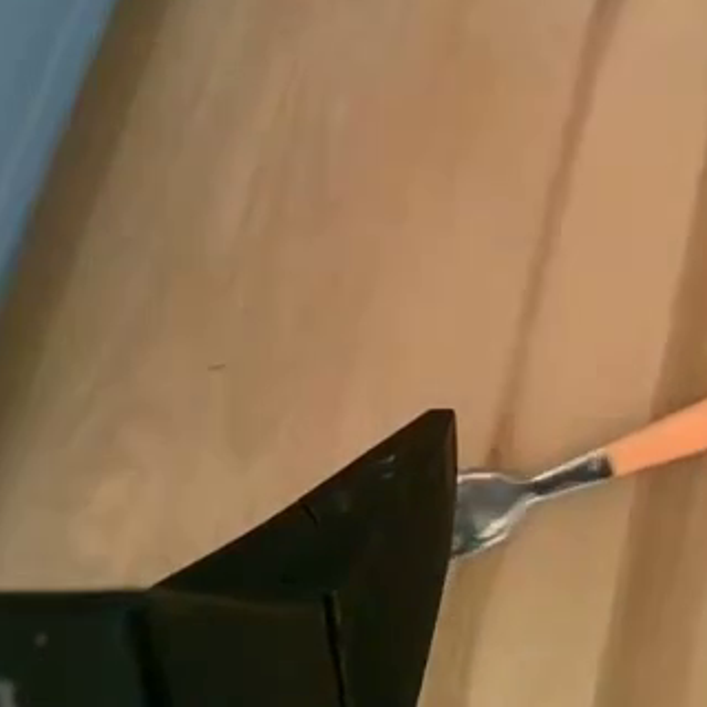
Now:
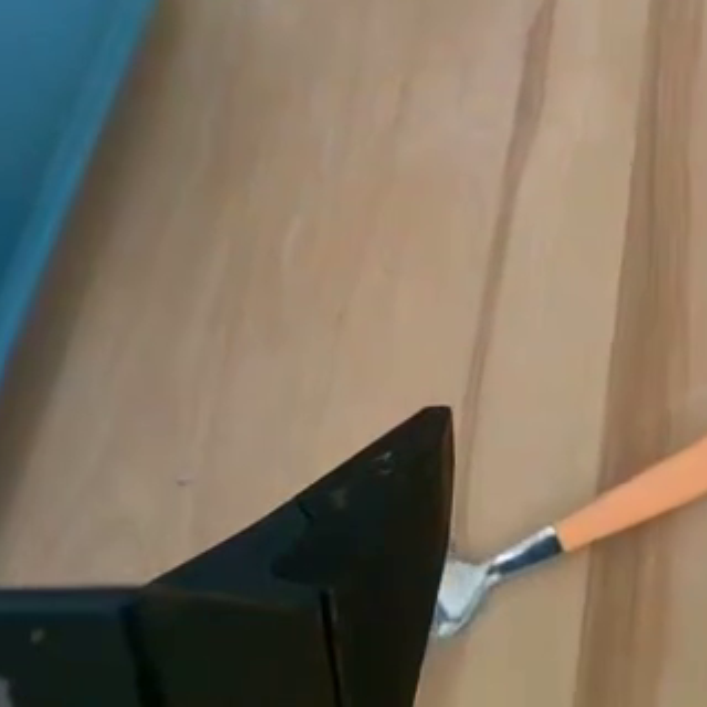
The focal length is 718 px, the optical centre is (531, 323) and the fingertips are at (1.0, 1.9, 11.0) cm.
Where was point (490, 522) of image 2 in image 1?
[536, 442]
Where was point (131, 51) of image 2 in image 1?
out of view
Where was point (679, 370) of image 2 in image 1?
out of view
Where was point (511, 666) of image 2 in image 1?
[546, 585]
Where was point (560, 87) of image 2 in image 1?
out of view
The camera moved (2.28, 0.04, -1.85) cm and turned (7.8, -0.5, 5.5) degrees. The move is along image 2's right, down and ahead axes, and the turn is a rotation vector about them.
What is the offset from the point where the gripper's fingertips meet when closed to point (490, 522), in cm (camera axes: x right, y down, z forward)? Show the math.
Match in image 1: (536, 442)
Lens distortion: small
Corrected for the turn = (536, 442) rotated by (-7.8, 0.5, -5.5) degrees = (559, 544)
Disparity in x = 559 − 490 = 69 px
Pixels from centre = 559 − 531 = 28 px
Depth = (focal length × move right − pixels from centre × move ahead) / disparity = (718 × 2.28 − 28 × (-1.85)) / 69 = (1637.04 − (-51.8)) / 69 = 1688.84 / 69 = 24.5 cm
Right of the camera = (x − centre x) × depth / focal length = (490 − 531) × 24.5 / 718 = -1.4 cm
Down from the camera = (y − centre y) × depth / focal length = (522 − 323) × 24.5 / 718 = 6.8 cm
Offset = (right, down, depth) − fingertips = (-1.4, 6.8, 24.5) − (1.0, 1.9, 11.0) = (-2.4, 4.9, 13.5) cm
Is that point where the fingertips would close? no
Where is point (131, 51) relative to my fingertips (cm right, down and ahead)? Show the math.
Match in image 1: out of view, so can't triangulate
Depth by eye ≈ 27.4 cm
Right of the camera ≈ -15.5 cm
Down from the camera ≈ -10.5 cm
Offset = (right, down, depth) − fingertips = (-15.5, -10.5, 27.4) − (1.0, 1.9, 11.0) = (-16.5, -12.4, 16.4) cm
Is that point where the fingertips would close? no
